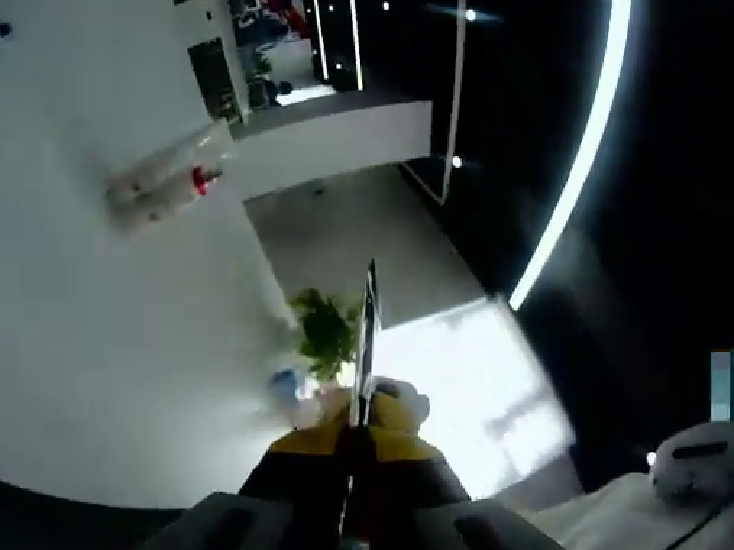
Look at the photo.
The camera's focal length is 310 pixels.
Find out if the spot at pixel x=241, y=450 is farther than 0.2 m from the camera
Return a boolean. -> true
Find out if the spot at pixel x=271, y=171 is farther than 1 m from the camera
Return a boolean. -> true
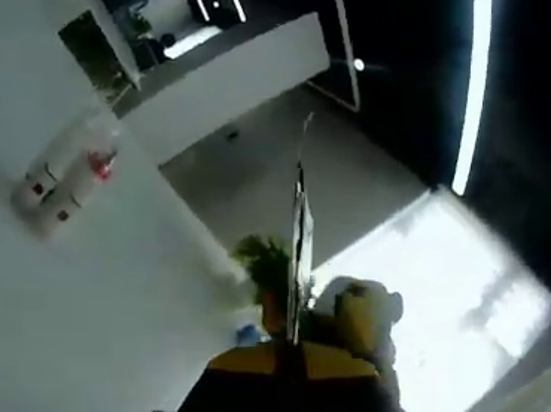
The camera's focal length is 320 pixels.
Find out if the spot at pixel x=255, y=219 is farther than 1 m from the camera
Return a boolean. -> true
Find out if the spot at pixel x=443, y=200 is farther than 1 m from the camera
Return a boolean. -> true
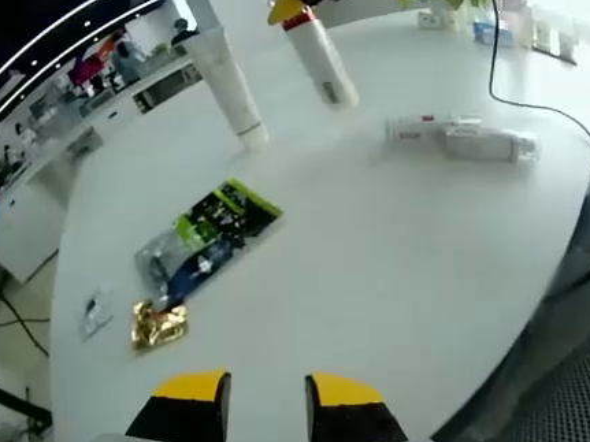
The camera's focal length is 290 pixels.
Find out if the spot at pixel x=222, y=381 is farther than 0.039 m from the camera
Return a boolean. -> true
Find out if the spot at pixel x=52, y=106 is farther than 1 m from the camera
Return a boolean. -> true
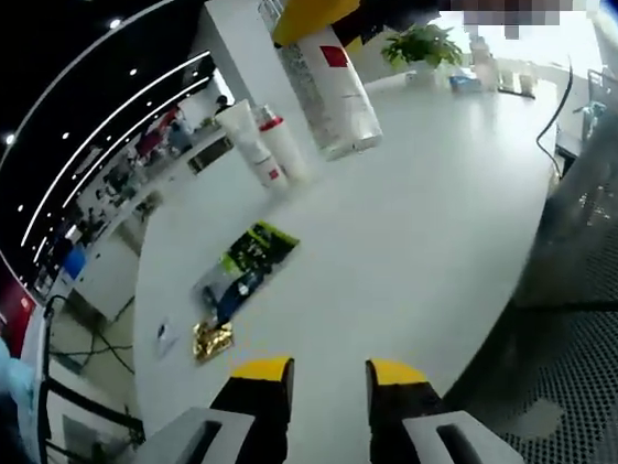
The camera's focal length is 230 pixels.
Find out if the spot at pixel x=494, y=294 is farther than 0.06 m from the camera
Return a boolean. -> true
Find out if the spot at pixel x=485, y=288 is farther than 0.09 m from the camera
Return a boolean. -> true
